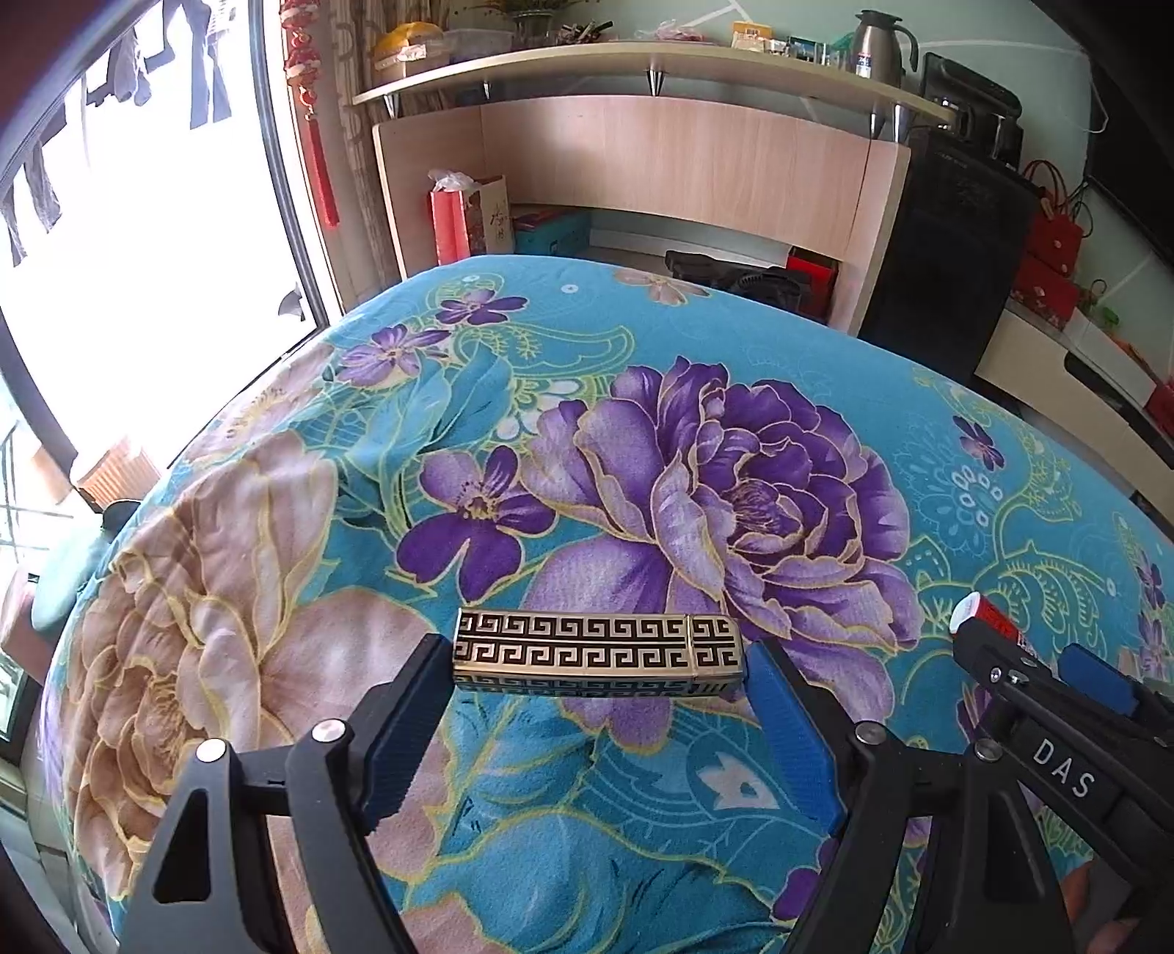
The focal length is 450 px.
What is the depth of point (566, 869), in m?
0.106
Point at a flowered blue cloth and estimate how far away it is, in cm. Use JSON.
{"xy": [660, 366], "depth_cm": 25.4}
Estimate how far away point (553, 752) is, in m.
0.131
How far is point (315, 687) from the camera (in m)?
0.137
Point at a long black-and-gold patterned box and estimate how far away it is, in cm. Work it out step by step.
Location: (573, 646)
Edges: (598, 697), (600, 614)
Apparent size = sqrt((600 - 598)^2 + (697 - 614)^2) = 83 px
Actual size: about 2.2 cm
Distance from the camera = focal length * actual size / apparent size = 450 * 2.2 / 83 = 11.9 cm
